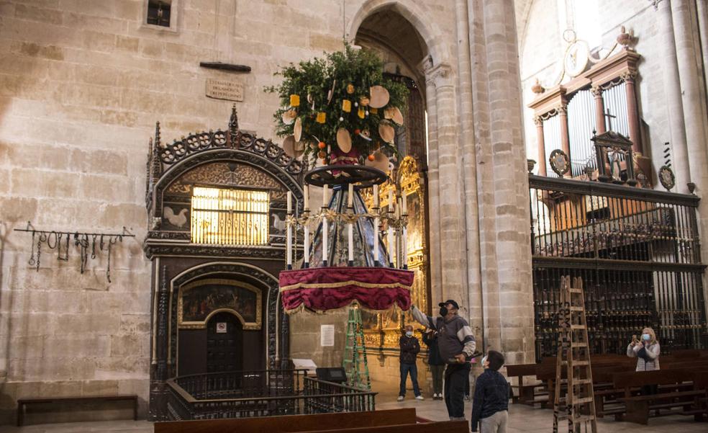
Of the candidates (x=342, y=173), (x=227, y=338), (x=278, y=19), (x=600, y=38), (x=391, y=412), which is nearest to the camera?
(x=391, y=412)

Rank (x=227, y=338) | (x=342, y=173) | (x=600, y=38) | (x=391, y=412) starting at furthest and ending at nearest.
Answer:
1. (x=600, y=38)
2. (x=227, y=338)
3. (x=342, y=173)
4. (x=391, y=412)

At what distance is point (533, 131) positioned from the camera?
24.5m

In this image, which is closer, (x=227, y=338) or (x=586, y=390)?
(x=586, y=390)

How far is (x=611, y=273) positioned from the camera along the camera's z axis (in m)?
15.8

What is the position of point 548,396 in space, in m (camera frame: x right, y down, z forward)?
(3.44, 3.18, 10.98)

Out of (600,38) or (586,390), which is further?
(600,38)

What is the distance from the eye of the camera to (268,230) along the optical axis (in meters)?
10.9

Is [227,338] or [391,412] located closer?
[391,412]

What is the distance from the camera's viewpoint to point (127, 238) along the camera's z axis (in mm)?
11102

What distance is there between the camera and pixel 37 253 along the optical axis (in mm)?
10492

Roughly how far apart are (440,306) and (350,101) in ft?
9.49

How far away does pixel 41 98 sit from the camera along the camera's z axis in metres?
11.0

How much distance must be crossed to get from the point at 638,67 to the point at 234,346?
15.5 metres

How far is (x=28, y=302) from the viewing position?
10344 mm

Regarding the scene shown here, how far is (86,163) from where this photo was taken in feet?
36.4

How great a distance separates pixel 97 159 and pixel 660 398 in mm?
10182

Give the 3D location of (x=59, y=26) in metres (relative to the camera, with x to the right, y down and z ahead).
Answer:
(-5.37, -3.46, 11.32)

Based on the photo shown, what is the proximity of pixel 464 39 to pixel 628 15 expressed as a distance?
8450 mm

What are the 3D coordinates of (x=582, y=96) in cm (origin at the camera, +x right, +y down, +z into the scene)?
(794, -417, 2158)

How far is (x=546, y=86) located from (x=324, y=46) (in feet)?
44.2

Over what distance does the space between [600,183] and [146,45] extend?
37.0 ft

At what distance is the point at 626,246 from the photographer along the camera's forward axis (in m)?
15.9
